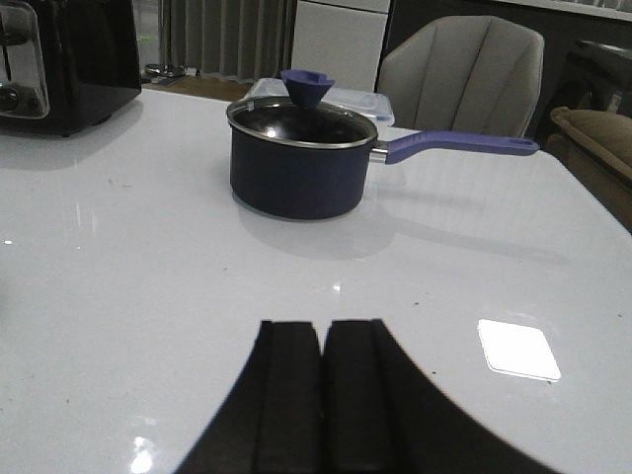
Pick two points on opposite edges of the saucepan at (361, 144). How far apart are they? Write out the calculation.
True size ≈ 35.9 cm
Edges: (231, 144), (536, 144)
Size in the image = 536 − 231 = 305 px
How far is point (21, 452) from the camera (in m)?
0.271
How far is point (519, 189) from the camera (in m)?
0.753
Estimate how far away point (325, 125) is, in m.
0.577
